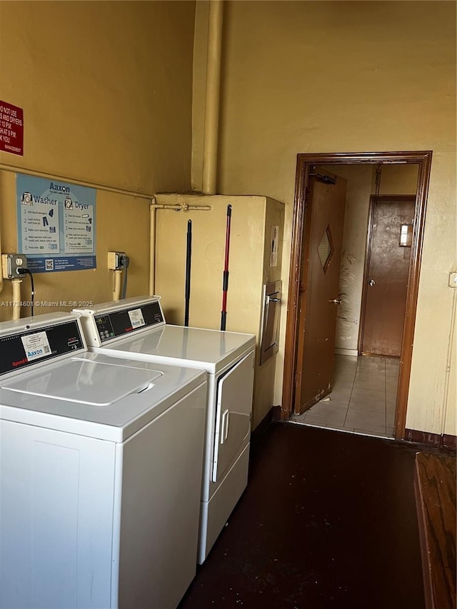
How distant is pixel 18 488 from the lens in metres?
1.35

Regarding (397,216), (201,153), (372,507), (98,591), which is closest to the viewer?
(98,591)

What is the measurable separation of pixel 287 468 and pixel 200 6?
337cm

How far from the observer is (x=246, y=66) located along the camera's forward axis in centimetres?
342

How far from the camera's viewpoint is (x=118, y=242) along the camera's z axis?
2689mm

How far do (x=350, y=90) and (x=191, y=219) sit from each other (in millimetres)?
1458

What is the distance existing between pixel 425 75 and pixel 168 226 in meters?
1.99

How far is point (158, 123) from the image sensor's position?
9.94 feet

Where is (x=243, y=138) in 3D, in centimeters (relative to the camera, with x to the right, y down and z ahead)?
(11, -125, 348)

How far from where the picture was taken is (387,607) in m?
1.86

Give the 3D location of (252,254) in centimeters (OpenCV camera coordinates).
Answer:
(15, -32, 297)

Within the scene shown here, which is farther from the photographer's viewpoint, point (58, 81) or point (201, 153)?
point (201, 153)

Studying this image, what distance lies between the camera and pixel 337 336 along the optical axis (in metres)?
5.88

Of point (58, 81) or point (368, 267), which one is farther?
point (368, 267)

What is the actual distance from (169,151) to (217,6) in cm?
101

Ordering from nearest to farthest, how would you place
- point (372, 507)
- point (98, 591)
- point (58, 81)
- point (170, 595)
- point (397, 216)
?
point (98, 591)
point (170, 595)
point (58, 81)
point (372, 507)
point (397, 216)

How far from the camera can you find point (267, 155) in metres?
3.45

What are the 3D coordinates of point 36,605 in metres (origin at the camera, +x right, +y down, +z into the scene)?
(-0.58, 0.91, 1.39)

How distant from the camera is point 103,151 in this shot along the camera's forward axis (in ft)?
8.09

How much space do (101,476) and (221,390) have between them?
0.76 metres

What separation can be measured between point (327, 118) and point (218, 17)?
101cm

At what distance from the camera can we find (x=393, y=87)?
313 centimetres

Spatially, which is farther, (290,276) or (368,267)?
(368,267)
